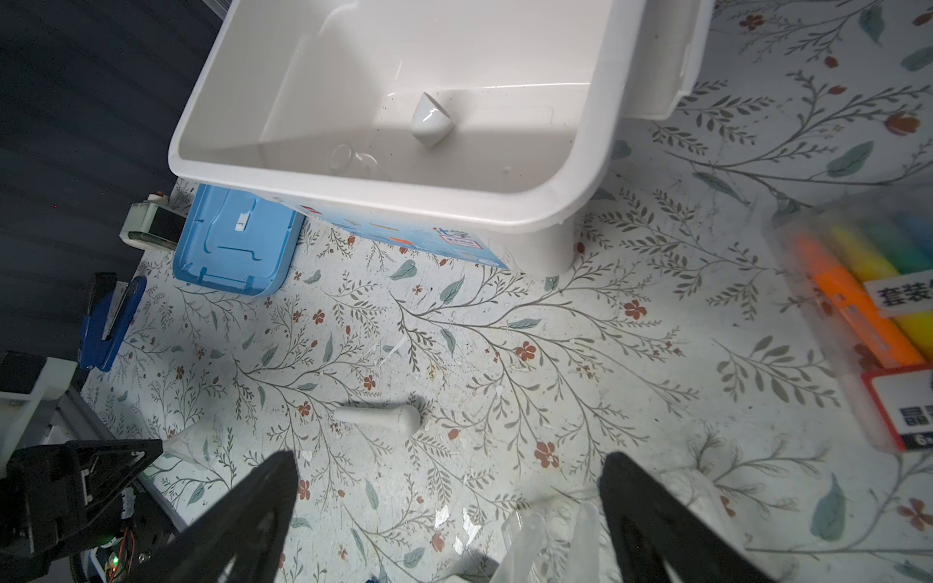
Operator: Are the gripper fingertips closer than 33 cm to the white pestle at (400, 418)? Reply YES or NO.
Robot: YES
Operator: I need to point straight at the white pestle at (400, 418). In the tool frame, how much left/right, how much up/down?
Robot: left: 4.1 cm, down: 14.1 cm
